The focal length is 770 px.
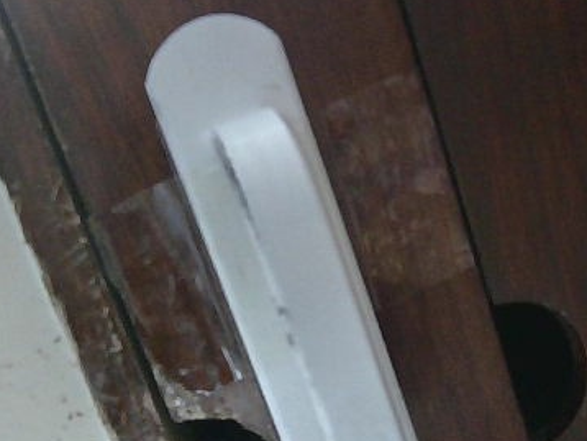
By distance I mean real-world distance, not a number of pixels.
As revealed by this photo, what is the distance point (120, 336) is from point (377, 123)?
0.239ft

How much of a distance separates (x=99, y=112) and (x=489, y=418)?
113 millimetres

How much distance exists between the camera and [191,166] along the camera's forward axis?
0.159m

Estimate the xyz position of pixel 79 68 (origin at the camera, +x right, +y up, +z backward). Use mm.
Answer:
(-44, 31, -158)

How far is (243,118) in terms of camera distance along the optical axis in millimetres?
144

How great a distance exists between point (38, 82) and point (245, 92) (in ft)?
0.138

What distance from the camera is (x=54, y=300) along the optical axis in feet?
0.537

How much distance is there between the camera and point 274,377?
0.538ft

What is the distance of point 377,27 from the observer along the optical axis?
0.167 metres

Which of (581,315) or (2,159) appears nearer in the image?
(2,159)

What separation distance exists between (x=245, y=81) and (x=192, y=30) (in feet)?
0.048

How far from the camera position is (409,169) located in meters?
0.172

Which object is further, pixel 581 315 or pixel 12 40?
pixel 581 315

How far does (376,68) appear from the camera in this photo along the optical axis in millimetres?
168

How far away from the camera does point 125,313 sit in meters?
0.166

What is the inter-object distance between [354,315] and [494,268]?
2.14 inches

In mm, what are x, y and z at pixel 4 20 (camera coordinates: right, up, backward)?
(-58, 40, -155)

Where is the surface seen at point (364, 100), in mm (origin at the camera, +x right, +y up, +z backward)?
(15, 26, -168)

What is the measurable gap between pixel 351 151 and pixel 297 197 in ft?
0.128

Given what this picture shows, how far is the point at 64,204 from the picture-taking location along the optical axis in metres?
0.161
